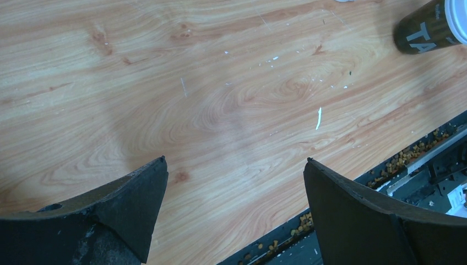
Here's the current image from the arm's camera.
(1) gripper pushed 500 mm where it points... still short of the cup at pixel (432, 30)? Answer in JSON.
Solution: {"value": false}
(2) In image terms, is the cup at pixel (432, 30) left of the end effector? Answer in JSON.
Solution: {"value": false}
